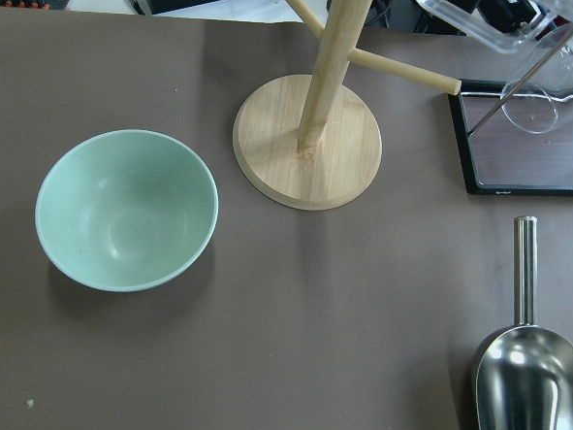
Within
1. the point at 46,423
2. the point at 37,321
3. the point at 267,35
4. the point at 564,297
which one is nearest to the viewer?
the point at 46,423

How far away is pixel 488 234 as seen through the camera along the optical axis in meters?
0.439

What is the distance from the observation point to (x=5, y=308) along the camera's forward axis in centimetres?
36.1

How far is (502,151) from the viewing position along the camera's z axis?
473 mm

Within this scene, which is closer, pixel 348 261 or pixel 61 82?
pixel 348 261

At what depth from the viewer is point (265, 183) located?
418 mm

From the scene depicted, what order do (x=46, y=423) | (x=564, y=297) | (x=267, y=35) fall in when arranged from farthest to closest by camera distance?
(x=267, y=35) > (x=564, y=297) > (x=46, y=423)

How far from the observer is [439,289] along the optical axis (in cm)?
41.2

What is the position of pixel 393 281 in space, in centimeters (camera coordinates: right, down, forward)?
(9.8, 6.1, 40.9)

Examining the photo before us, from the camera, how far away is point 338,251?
0.413 meters

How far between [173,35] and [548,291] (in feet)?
1.506

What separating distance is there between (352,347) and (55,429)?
237 mm

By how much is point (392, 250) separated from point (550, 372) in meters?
0.162

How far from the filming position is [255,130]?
0.436m

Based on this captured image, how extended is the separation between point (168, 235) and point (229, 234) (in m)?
0.053

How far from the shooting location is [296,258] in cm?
40.5

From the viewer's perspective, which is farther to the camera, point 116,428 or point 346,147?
point 346,147

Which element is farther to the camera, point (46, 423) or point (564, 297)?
point (564, 297)

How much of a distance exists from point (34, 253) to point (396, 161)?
1.127 feet

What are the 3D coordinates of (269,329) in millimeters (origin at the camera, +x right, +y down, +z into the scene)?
(-15, 97, 380)

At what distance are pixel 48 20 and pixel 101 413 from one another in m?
0.387

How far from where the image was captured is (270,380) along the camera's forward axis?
0.365 m

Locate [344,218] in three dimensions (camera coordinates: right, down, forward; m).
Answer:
(0.055, 0.004, 0.426)
